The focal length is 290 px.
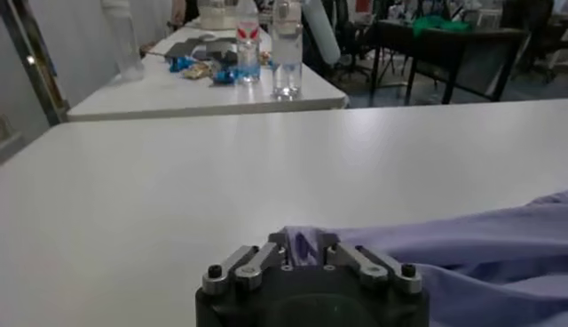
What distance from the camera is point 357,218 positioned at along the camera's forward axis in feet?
1.019

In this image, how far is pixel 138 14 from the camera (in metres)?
3.338

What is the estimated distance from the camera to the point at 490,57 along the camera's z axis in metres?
2.291

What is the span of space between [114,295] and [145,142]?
28.7cm

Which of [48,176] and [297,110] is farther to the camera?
[297,110]

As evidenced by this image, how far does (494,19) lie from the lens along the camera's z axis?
539.3 centimetres

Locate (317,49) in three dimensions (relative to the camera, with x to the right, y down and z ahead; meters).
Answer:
(0.248, -0.891, 2.196)

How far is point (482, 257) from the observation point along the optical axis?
23.9 centimetres

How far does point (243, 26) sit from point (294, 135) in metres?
0.396

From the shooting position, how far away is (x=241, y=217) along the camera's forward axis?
31.2 cm

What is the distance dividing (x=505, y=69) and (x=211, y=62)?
2.326m

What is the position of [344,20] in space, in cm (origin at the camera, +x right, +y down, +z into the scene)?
(75.0, -181.7, 360.5)

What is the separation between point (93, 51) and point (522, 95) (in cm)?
434.7

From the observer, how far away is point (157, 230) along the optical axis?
0.292m

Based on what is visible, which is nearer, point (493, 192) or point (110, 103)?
point (493, 192)

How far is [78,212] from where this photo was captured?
0.313 meters

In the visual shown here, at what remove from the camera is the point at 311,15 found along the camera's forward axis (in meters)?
2.004

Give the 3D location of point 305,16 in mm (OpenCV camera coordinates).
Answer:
(150, -1055, 2031)

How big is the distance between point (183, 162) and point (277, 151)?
0.135m

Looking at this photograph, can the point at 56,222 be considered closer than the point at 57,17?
Yes

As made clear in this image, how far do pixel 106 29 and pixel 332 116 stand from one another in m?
2.728

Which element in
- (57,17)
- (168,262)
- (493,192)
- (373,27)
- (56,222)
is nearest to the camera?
(168,262)

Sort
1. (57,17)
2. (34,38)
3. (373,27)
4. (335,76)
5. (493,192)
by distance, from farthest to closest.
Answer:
(335,76)
(373,27)
(57,17)
(34,38)
(493,192)
